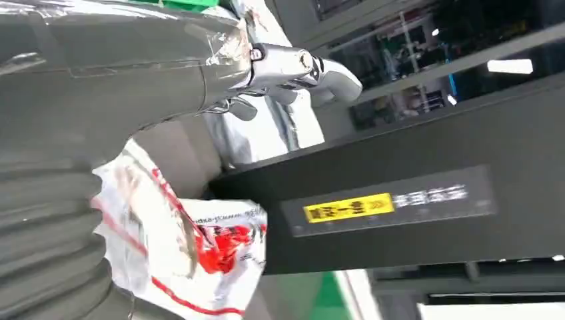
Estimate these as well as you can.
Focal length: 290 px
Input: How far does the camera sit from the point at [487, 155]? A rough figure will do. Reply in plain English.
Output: The depth of the point at [487, 155] is 0.22 metres.
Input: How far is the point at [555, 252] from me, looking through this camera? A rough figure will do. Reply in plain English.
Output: In this image, the depth of the point at [555, 252] is roughly 0.23 metres.
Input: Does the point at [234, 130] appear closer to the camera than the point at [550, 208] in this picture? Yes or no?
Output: no
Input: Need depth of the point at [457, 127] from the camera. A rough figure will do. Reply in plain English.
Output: The distance from the camera to the point at [457, 127] is 0.23 metres.
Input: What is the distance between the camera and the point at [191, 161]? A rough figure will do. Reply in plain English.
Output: The point at [191, 161] lies at roughly 0.34 metres from the camera.
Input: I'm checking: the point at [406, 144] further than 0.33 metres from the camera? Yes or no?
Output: no
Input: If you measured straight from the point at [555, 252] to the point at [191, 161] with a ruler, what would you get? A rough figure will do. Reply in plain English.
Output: The direct distance between the point at [555, 252] and the point at [191, 161] works out to 0.35 metres.
